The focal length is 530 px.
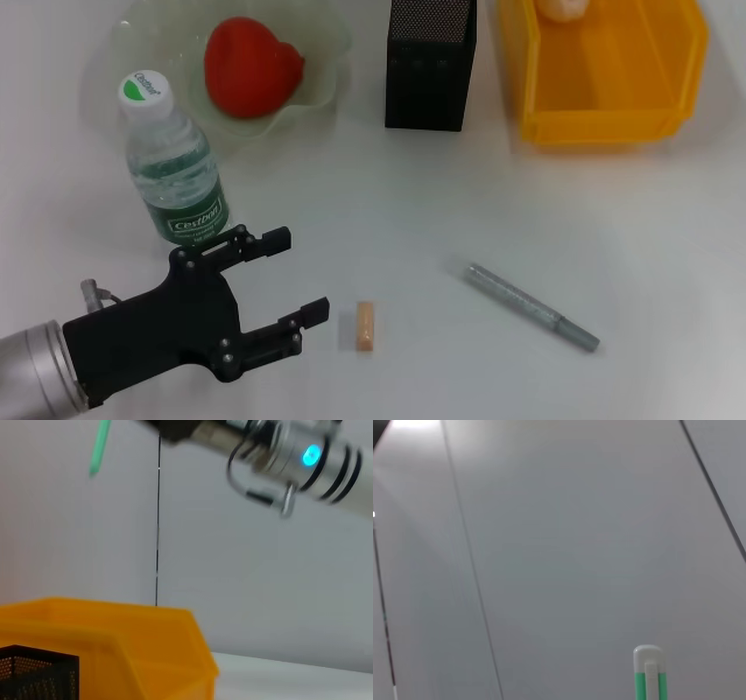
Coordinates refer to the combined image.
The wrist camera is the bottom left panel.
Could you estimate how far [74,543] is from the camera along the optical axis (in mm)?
722

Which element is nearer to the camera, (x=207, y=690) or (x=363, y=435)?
(x=207, y=690)

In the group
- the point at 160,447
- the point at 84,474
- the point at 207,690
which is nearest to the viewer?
the point at 207,690

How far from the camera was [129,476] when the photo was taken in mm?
844

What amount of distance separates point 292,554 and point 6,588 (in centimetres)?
44.1

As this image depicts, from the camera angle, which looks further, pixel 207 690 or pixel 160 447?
pixel 160 447

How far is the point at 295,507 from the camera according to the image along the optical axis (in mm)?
830

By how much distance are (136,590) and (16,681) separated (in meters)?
0.55

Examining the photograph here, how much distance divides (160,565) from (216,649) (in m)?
0.17

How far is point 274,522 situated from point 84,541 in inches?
11.99

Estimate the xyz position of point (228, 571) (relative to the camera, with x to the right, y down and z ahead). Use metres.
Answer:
(0.070, 0.020, 0.883)

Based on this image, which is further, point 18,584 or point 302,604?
point 302,604

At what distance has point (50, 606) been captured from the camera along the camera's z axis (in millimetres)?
611

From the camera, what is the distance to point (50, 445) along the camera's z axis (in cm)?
66.9

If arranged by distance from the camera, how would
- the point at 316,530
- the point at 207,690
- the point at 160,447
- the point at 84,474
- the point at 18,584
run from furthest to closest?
the point at 160,447
the point at 316,530
the point at 84,474
the point at 18,584
the point at 207,690

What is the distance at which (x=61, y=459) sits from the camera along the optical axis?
27.15 inches

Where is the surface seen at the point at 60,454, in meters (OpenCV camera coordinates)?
(-0.163, -0.136, 0.687)

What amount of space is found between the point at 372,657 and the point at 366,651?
0.48 inches

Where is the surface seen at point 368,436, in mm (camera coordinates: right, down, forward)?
(267, -180, 789)

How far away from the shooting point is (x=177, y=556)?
918mm

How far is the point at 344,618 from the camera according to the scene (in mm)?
812

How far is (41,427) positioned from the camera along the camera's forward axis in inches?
25.77

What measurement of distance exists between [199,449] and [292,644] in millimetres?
354
